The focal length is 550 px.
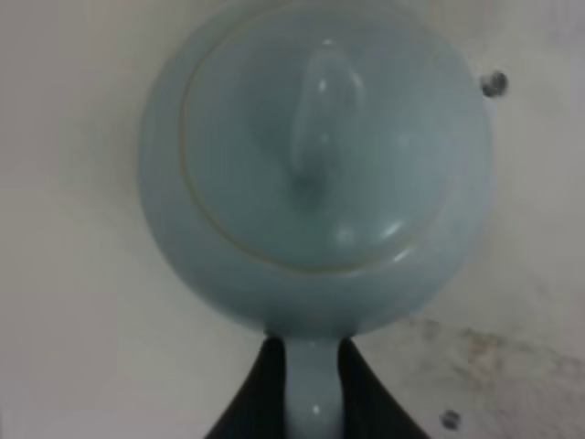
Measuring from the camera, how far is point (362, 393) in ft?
0.312

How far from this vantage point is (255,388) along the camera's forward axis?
0.319 ft

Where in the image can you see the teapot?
[315,164]
